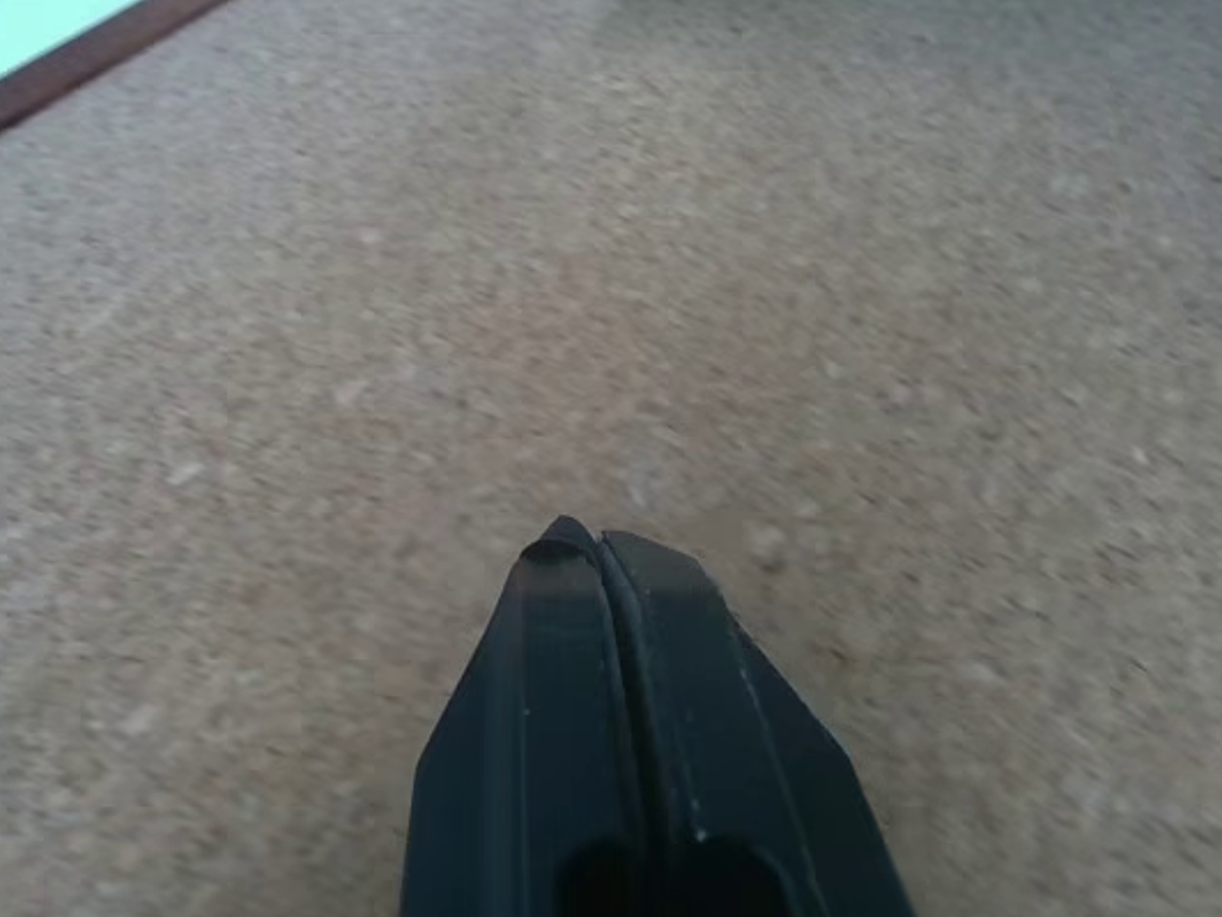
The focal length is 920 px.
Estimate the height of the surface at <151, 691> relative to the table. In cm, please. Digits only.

0.0

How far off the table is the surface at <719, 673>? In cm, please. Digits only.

2.5

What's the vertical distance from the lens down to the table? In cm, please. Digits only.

9.2

